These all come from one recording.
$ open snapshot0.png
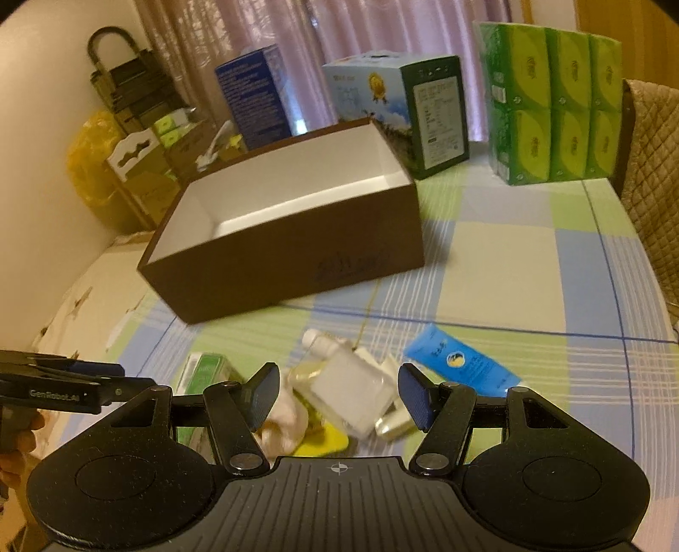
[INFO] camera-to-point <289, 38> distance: 1.116 meters
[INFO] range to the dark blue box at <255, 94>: 0.445 meters
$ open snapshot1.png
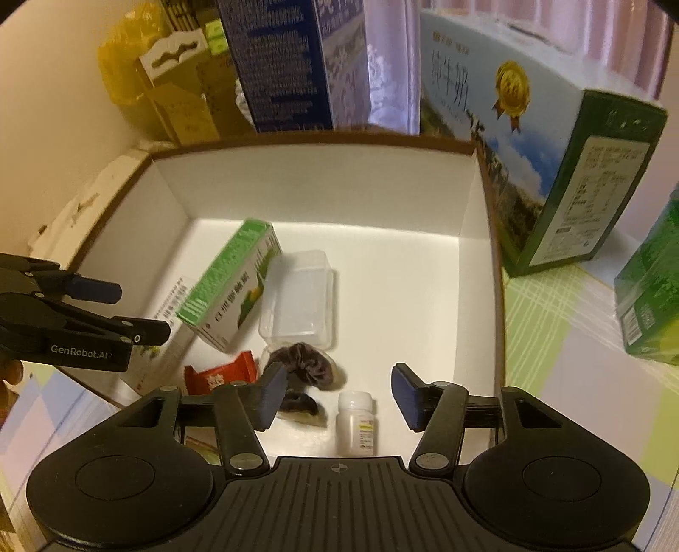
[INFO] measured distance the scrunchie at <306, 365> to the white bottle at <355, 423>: 0.055 meters
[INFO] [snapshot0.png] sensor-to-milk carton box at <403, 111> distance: 0.412 meters
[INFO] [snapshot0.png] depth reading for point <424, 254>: 0.356 meters
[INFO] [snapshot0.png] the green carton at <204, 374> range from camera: 0.280 meters
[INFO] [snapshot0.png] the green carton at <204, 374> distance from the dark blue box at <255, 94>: 0.441 meters
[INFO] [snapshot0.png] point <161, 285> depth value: 0.354 meters
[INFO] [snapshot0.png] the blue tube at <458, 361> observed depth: 0.275 meters
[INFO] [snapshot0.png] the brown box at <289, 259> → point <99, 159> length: 1.412 meters
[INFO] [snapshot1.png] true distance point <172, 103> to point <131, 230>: 0.873 meters
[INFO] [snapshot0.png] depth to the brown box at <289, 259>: 0.343 meters
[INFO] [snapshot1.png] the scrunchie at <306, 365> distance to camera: 0.227 meters
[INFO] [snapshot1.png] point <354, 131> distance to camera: 0.236 meters
